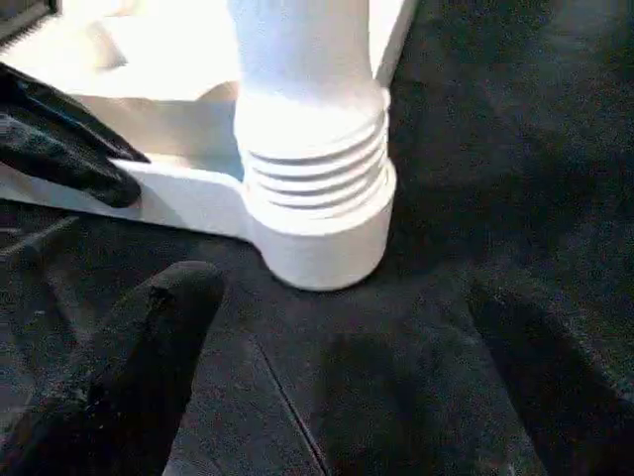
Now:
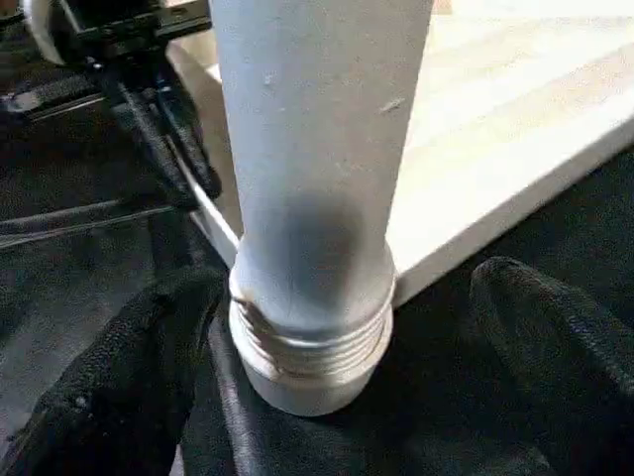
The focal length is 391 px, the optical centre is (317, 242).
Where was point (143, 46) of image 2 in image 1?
out of view
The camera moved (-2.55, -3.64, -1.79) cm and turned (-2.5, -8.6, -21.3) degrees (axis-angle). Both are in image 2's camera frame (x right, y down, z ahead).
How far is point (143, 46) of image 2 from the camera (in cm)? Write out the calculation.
Same point in image 1: out of view, so can't triangulate
Depth by eye ≈ 18.4 cm
